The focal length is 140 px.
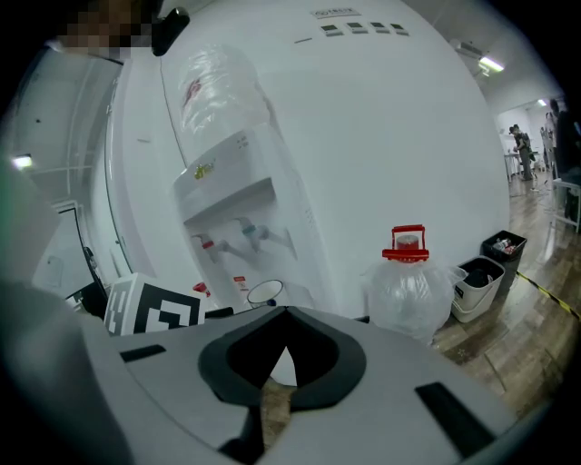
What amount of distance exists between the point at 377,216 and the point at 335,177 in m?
0.202

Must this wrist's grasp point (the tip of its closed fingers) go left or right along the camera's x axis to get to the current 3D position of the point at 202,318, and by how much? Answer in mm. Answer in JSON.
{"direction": "left", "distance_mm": 70}

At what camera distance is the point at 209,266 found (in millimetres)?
309

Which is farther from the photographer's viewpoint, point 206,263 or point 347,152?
point 347,152

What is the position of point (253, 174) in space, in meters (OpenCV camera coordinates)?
(-0.060, -0.099, 0.212)

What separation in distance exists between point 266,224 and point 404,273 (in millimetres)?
366

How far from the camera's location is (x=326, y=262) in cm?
50.3

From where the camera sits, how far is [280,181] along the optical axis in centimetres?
21.3

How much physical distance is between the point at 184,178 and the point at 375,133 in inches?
22.93

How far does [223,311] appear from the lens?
0.694 ft

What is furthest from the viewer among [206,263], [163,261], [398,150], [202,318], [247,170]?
[163,261]

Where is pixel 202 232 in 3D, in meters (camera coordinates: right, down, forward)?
(-0.207, -0.005, 0.295)

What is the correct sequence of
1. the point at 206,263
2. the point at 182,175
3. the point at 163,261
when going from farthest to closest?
the point at 163,261 → the point at 206,263 → the point at 182,175

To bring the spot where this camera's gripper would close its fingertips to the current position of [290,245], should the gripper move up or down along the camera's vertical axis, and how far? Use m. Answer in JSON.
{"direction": "up", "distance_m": 0.032}

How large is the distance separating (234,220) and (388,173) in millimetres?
507

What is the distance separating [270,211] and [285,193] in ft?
0.167

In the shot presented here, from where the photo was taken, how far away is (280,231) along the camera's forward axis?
0.262m

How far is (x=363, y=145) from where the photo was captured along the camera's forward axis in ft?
1.265

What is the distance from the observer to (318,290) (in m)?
0.257

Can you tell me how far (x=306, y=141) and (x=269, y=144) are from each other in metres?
0.297

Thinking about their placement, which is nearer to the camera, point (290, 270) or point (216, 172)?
point (216, 172)

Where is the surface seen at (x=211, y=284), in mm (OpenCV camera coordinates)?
(-204, 129, 316)

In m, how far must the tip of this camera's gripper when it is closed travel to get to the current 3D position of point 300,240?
0.139

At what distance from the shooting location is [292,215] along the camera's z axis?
227 millimetres

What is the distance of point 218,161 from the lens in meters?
0.215

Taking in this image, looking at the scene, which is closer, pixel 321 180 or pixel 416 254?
pixel 416 254

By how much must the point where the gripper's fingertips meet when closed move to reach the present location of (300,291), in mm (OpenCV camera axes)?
(29, 70, 182)
